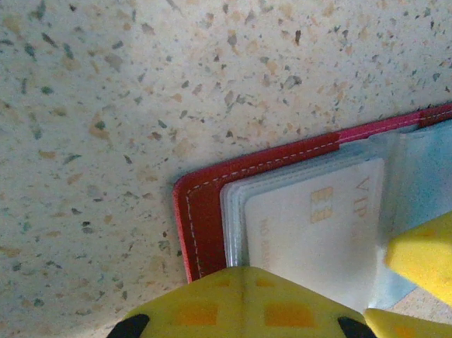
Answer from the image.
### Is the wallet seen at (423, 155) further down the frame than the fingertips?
No.

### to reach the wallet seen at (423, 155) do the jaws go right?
Yes.

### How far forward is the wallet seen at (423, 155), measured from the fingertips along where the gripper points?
About 4.5 centimetres, forward only.

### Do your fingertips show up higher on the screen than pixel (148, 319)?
Yes.

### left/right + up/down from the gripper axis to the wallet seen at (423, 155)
You'd move 7.3 centimetres to the right and 2.4 centimetres up.

